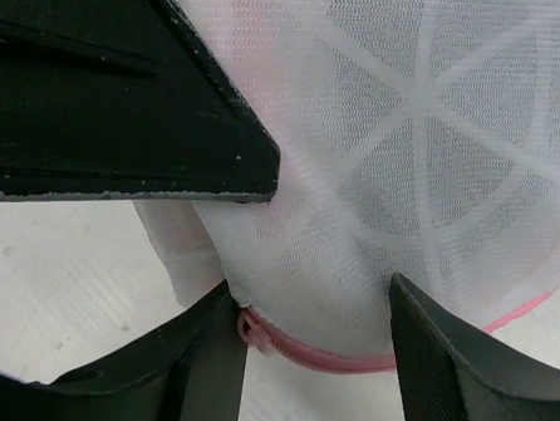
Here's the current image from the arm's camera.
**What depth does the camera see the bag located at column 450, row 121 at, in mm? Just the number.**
130

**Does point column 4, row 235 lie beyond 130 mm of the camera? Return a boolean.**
true

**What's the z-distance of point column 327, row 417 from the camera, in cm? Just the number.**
24.0

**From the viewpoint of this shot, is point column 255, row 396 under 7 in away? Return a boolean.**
false

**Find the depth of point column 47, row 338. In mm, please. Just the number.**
274

